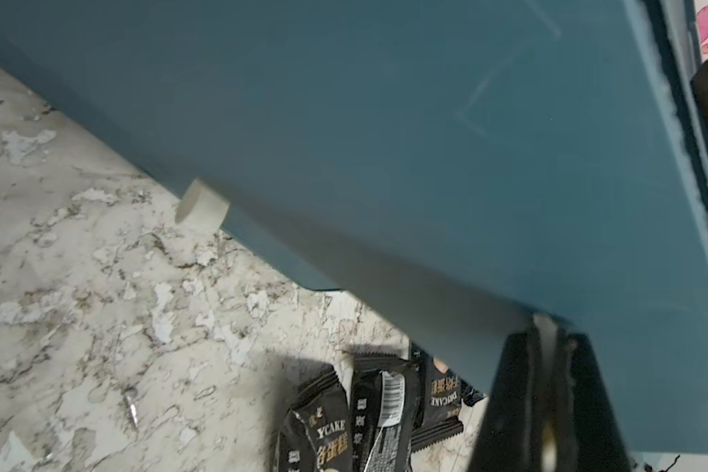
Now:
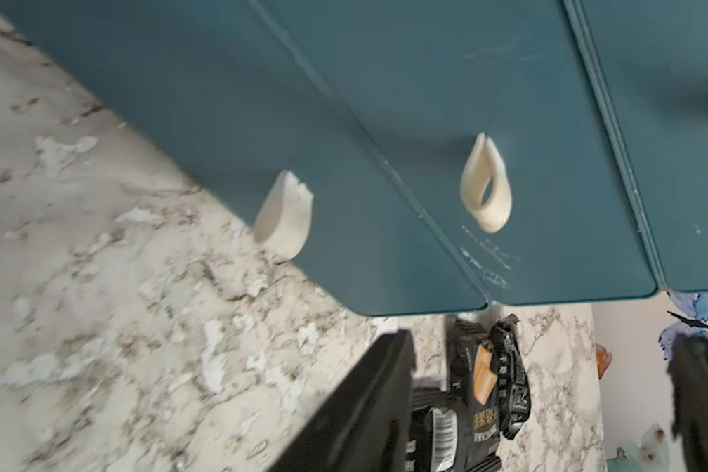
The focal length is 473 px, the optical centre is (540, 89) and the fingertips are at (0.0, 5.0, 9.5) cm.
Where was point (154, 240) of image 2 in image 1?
[107, 215]
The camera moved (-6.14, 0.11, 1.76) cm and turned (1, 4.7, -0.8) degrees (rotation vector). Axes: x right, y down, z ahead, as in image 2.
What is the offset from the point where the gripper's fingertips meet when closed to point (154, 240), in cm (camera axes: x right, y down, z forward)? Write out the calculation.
In image 1: (107, 215)
Lens distortion: small
Corrected for the turn = (107, 215) rotated by (-1, -4.7, 0.8) degrees = (25, 228)
Disparity in x = 25 − 154 = -129 px
Pixels from centre = 25 − 540 = -515 px
Depth = (focal length × move right − pixels from centre × move ahead) / disparity = (473 × (-6.14) − (-515) × 1.76) / (-129) = (-2904.22 − (-906.4)) / (-129) = -1997.82 / (-129) = 15.5 cm
Right of the camera ≈ -12.8 cm
Down from the camera ≈ 4.6 cm
From the fingertips = (right, down, depth) − fingertips = (-12.8, 4.6, 15.5) − (0.0, 5.0, 9.5) = (-12.8, -0.4, 6.0) cm
Is that point where the fingertips would close? no
